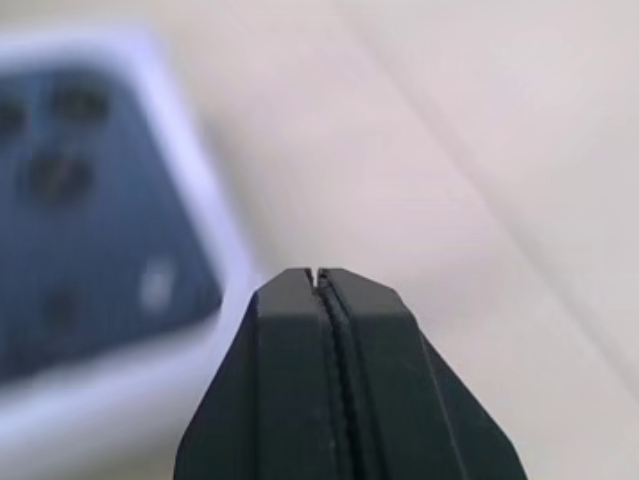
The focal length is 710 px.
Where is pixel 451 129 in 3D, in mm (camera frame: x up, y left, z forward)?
(39, -46, 254)

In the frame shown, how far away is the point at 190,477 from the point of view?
0.06m

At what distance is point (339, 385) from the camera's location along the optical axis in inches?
2.74

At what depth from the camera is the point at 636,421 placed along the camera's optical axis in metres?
0.22

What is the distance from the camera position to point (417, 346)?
0.07 meters

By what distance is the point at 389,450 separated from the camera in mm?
62

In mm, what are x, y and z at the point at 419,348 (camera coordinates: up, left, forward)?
(-11, -10, 74)

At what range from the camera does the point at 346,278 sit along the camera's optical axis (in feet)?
0.29

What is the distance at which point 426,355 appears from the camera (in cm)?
7.3

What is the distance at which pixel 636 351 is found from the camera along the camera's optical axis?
0.23 m

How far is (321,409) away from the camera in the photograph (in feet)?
0.21

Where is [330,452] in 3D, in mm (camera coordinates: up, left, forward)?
(-18, -1, 61)
